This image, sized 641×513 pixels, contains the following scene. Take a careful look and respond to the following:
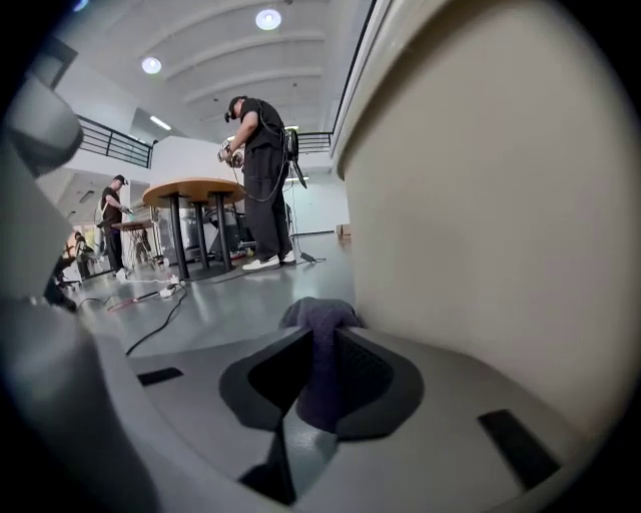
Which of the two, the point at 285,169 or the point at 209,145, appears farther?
the point at 209,145

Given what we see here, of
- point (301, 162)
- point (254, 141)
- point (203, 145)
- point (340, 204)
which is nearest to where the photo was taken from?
point (254, 141)

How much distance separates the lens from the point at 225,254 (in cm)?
124.4

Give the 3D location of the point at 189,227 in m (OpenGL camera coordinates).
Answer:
(-1.882, 0.332, -1.727)

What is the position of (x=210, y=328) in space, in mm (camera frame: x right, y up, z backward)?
(-395, -274, -430)

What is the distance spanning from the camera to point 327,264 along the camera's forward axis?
123.2 centimetres

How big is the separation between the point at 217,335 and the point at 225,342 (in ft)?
0.191

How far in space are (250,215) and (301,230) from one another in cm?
481.8

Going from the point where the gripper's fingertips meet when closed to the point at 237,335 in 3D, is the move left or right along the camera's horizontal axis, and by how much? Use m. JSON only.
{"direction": "left", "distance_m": 0.260}

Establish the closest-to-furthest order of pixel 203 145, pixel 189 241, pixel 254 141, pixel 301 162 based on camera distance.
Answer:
pixel 254 141, pixel 189 241, pixel 203 145, pixel 301 162

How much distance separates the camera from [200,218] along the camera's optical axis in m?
1.308

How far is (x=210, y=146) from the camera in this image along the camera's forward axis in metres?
2.813

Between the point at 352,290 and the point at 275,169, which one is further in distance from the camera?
the point at 275,169

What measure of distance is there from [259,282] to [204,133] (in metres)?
7.802

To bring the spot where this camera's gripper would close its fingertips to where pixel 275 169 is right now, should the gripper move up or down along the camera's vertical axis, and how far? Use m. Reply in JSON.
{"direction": "up", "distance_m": 0.663}

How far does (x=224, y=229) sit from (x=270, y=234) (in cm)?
51.3

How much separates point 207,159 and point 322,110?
16.389 feet

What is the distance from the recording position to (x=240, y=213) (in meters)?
1.915

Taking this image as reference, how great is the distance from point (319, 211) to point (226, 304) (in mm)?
5524

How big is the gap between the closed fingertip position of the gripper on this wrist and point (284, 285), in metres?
0.773

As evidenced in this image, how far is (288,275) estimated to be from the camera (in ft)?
3.376

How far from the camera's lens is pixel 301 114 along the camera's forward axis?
507.5 centimetres

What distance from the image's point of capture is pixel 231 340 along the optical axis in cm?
38.0

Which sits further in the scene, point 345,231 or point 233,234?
point 345,231

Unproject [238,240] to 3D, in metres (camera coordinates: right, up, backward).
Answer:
(-1.068, 0.133, -1.790)

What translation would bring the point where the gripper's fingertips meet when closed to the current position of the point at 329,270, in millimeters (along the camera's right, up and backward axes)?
(58, -81, -963)

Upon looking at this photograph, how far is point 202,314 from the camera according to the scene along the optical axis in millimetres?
516
